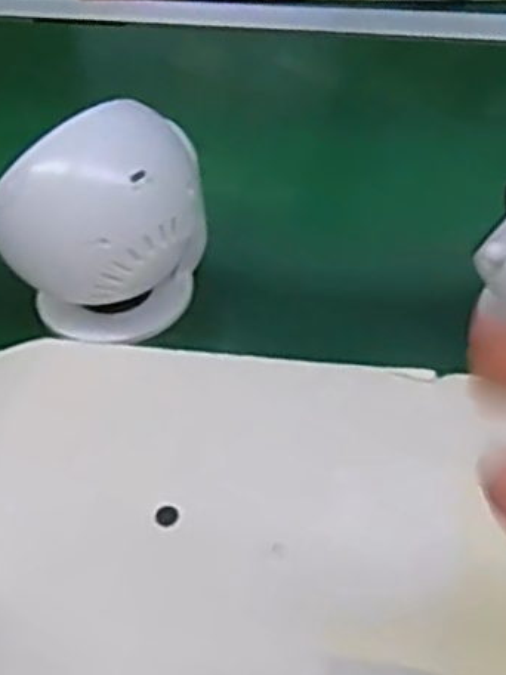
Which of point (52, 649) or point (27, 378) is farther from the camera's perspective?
point (27, 378)

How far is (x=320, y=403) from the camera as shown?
1.522 ft

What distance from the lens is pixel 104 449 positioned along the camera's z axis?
46.8cm

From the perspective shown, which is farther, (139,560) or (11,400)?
(11,400)

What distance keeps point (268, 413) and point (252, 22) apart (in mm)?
457

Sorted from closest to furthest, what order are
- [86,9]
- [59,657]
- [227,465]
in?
[59,657] → [227,465] → [86,9]

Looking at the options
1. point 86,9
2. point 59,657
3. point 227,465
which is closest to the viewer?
point 59,657

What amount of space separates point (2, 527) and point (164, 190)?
0.173 metres

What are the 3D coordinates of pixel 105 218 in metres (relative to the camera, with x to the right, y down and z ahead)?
(-0.070, -0.058, 0.459)

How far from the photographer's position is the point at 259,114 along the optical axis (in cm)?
115.1

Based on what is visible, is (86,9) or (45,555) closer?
(45,555)

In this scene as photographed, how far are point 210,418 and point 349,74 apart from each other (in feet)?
2.381

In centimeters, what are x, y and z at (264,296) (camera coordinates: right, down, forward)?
(1.5, -5.3, 122.2)

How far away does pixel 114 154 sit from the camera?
460mm

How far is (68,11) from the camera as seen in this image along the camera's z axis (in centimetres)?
82.4

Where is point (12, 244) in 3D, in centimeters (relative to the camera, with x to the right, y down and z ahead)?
(-12.0, -4.7, 48.2)

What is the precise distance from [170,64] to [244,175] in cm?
16.3

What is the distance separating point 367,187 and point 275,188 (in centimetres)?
11.8

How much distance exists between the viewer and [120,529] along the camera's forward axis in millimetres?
444

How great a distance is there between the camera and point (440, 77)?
1.046m

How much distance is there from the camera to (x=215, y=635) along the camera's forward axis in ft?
1.337

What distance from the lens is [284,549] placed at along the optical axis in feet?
1.391

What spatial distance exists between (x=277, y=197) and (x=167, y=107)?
0.175 metres
